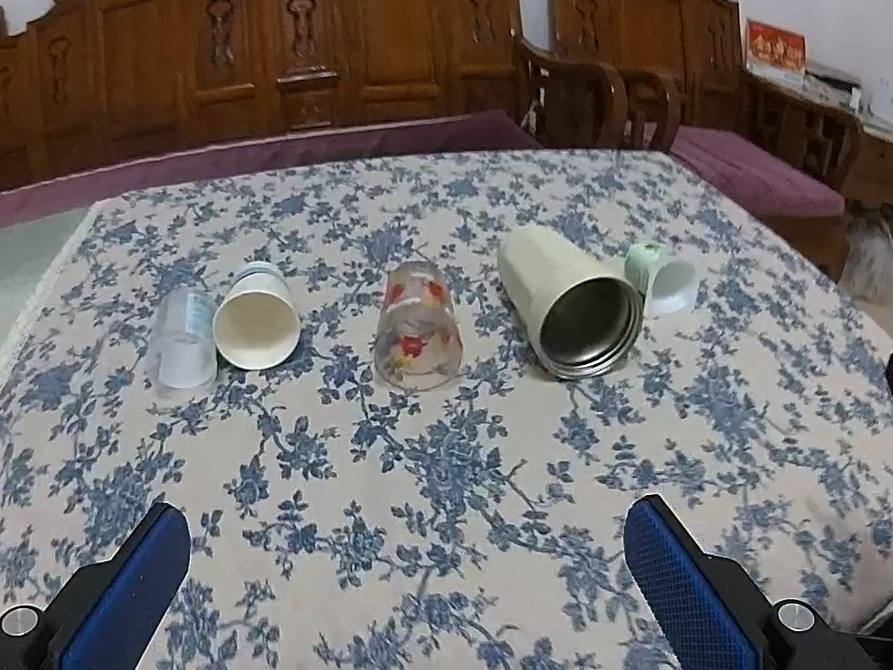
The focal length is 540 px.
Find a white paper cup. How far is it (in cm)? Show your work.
Location: (255, 323)
Edges: (236, 275), (271, 367)
Apparent size = √((271 − 236)² + (367 − 275)²) = 98 px
Physical size ≈ 8.1 cm
Distance = focal length × physical size / apparent size = 540 × 8.1 / 98 = 44.6 cm
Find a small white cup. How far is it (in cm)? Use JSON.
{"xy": [667, 279], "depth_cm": 46.8}
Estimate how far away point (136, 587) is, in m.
0.087
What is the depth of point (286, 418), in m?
0.393
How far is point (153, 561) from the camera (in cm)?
9.6
